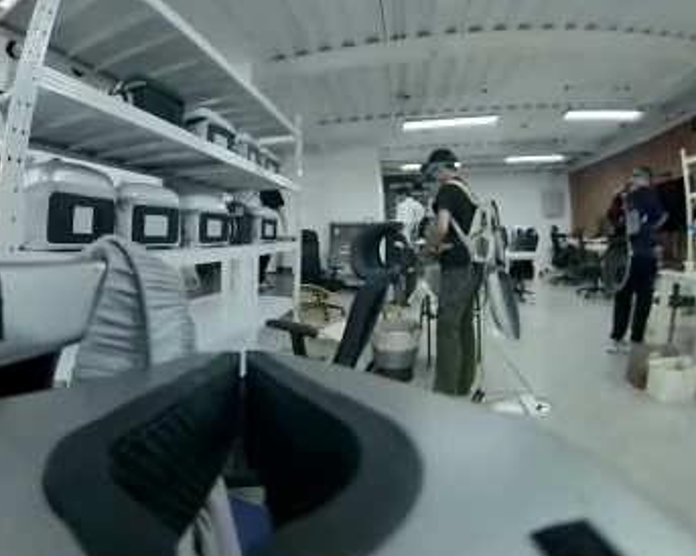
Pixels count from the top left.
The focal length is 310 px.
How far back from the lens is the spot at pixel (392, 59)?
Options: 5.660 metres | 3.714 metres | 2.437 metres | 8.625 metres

2.437 metres

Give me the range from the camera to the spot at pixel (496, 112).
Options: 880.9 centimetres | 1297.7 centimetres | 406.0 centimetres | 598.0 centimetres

406.0 centimetres

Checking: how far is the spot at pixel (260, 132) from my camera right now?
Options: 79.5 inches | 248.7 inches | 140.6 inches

79.5 inches

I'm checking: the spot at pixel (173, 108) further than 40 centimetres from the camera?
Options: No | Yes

Yes

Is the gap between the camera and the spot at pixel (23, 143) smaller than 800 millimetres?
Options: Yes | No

Yes

